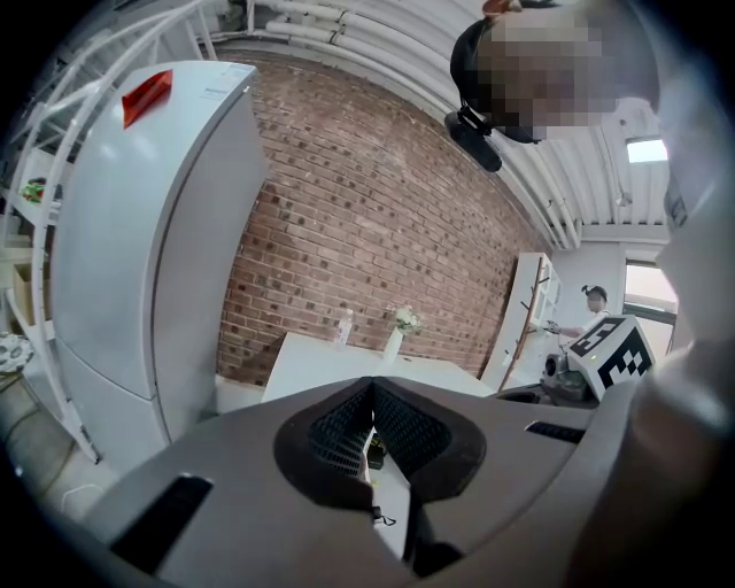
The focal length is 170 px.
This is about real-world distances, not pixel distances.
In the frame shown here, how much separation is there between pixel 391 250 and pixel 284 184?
2.234ft

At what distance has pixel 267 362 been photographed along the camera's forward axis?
0.830 metres

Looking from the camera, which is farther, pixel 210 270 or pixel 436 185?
pixel 436 185

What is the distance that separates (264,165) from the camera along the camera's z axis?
0.584 metres

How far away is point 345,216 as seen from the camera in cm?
87.3

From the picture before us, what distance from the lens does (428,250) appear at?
108.2 centimetres

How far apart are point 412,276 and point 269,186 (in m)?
0.948

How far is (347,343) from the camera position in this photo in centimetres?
97.6

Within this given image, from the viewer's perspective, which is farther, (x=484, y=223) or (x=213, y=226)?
(x=484, y=223)

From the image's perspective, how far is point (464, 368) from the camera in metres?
1.398

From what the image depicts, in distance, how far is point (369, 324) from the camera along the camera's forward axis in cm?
100.6

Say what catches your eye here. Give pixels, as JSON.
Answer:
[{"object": "tall white fridge", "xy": [151, 231]}]

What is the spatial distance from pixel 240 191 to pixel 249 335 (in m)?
0.683

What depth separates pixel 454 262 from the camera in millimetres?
1170

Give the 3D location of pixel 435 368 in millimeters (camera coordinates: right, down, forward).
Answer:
(431, 504, 1043)

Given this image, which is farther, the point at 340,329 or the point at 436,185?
the point at 436,185

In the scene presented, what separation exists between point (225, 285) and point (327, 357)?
57.1 centimetres

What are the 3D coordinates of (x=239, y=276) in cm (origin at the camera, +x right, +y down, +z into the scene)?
(-64.1, -7.5, 73.3)
